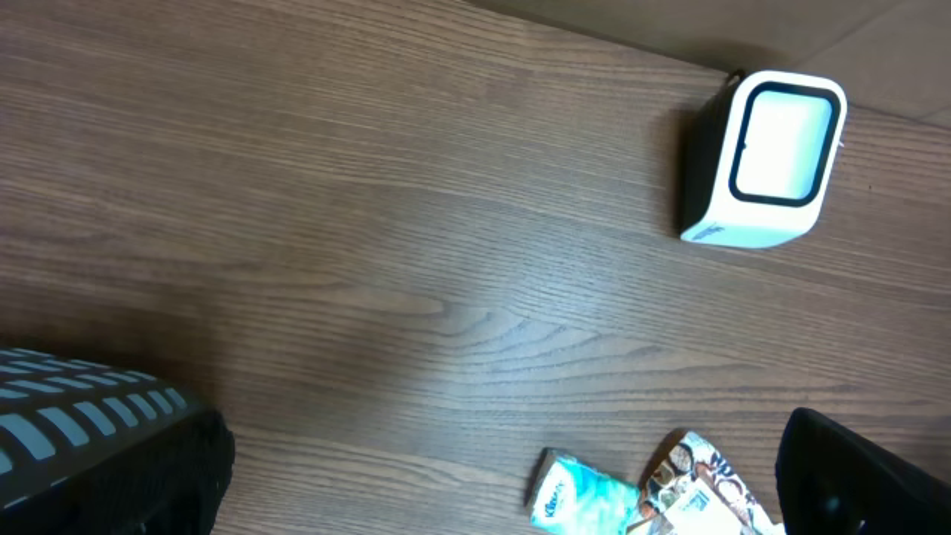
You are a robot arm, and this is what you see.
**Question:** Which way is the teal packet near column 583, row 504 from the fingertips, left or right, and how far, in centimetres?
**Answer:** right by 7.9 centimetres

**Question:** In image space from the wrist cam, does the gripper go up or down toward the teal packet near column 583, row 504?
**Answer:** down

**Question:** How far must the jaws travel forward to reach the level of the teal packet near column 583, row 504, in centimetres?
**Answer:** 17.5 centimetres

